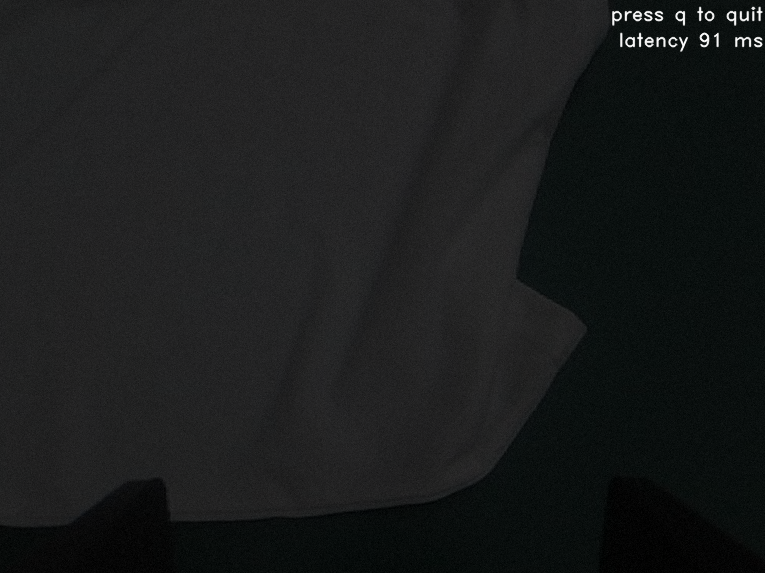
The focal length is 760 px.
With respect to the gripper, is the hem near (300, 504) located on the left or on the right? Left.
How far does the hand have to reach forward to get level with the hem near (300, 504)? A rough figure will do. 178 millimeters.
